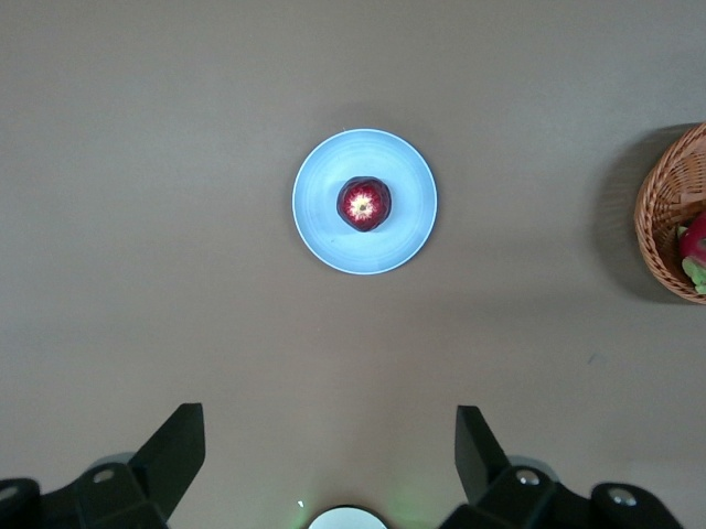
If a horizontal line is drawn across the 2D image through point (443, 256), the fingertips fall below it.
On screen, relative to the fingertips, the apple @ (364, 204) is higher.
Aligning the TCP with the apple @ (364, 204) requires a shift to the right.
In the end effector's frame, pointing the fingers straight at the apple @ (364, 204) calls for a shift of 0.020 meters right and 0.110 meters up.
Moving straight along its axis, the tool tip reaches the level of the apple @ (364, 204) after 0.377 meters.
